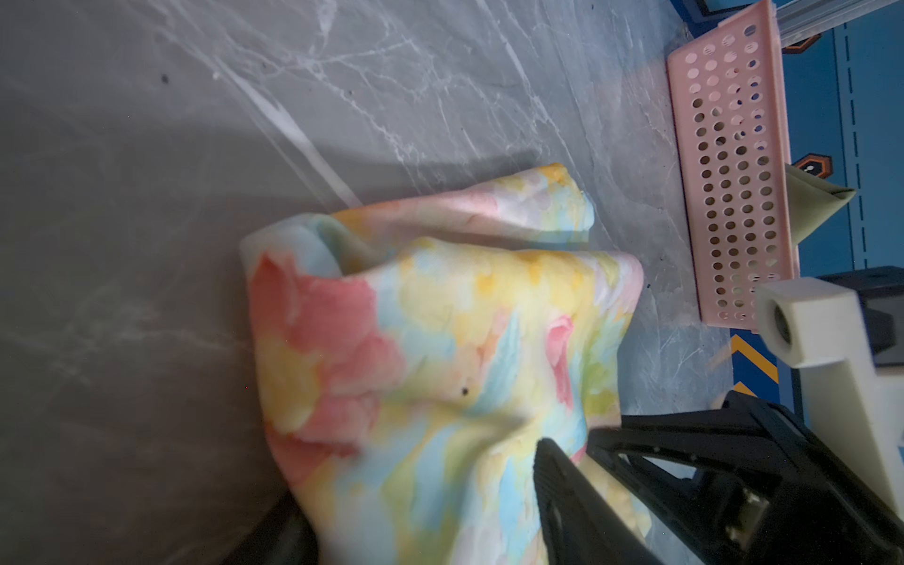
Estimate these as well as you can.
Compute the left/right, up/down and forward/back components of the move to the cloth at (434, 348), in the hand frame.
Left 0.2 centimeters / up 3.5 centimeters / forward 0.4 centimeters

